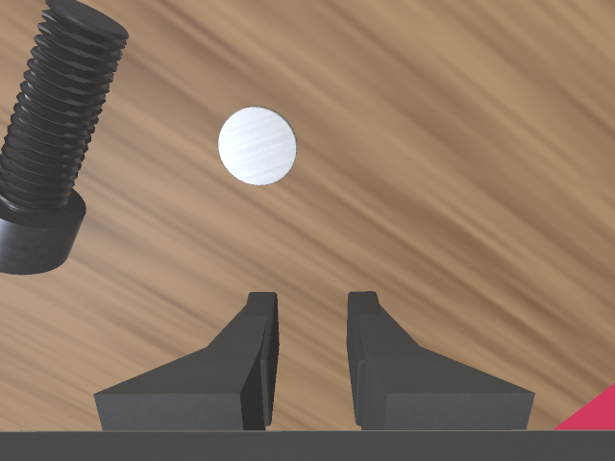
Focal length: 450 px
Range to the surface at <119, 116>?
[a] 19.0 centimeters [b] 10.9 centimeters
b
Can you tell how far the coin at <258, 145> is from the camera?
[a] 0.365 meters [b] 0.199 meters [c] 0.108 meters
c
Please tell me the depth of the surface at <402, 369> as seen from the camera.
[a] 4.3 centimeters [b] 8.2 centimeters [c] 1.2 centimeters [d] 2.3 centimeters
b
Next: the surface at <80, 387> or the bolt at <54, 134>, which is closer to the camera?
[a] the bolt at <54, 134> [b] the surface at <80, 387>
a
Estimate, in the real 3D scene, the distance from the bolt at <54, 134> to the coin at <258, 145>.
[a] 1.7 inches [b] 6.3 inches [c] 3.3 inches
a
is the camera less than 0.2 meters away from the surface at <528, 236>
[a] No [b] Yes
b
